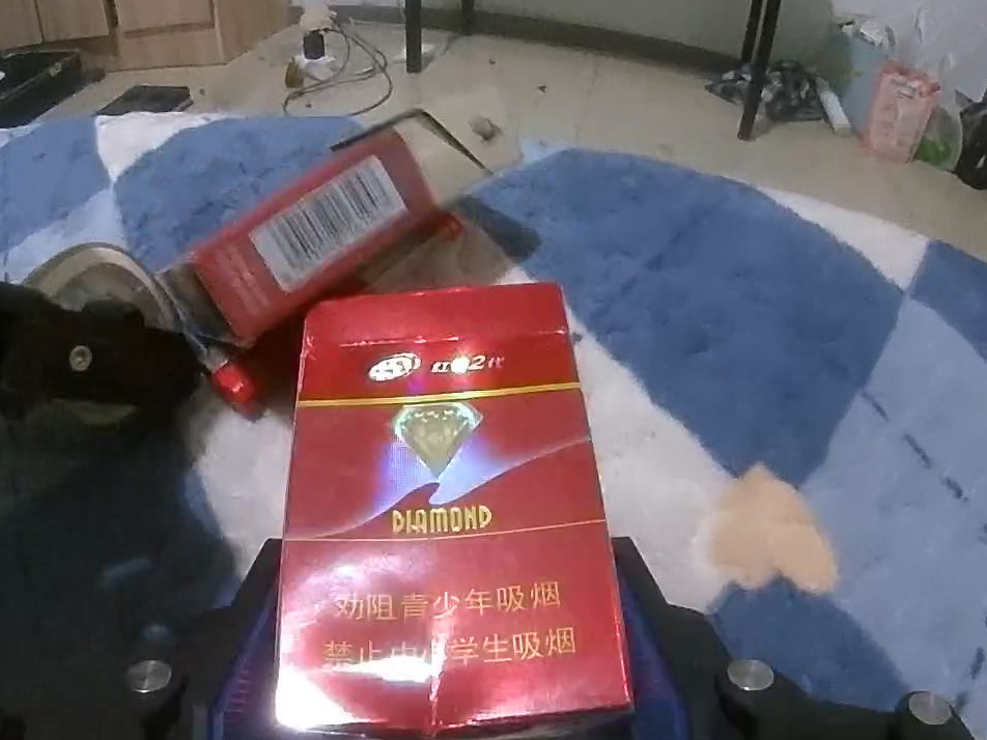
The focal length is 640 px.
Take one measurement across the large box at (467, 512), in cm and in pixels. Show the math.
Real size ≈ 5.5 cm
Endpoints: (284, 526), (601, 502)
Size in the image = √((601 - 284)² + (526 - 502)²) = 318 px
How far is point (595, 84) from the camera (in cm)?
149.6
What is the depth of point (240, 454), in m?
0.147
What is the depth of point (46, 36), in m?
1.625
